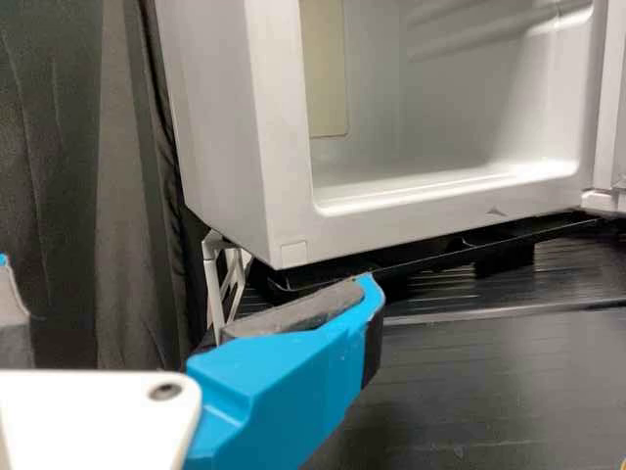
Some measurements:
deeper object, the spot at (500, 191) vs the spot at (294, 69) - the spot at (500, 191)
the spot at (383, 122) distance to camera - 0.655 m
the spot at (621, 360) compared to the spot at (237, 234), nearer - the spot at (621, 360)
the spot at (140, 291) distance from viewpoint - 0.739 m
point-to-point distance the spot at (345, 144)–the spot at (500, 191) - 0.297 m
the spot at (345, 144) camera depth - 0.647 m
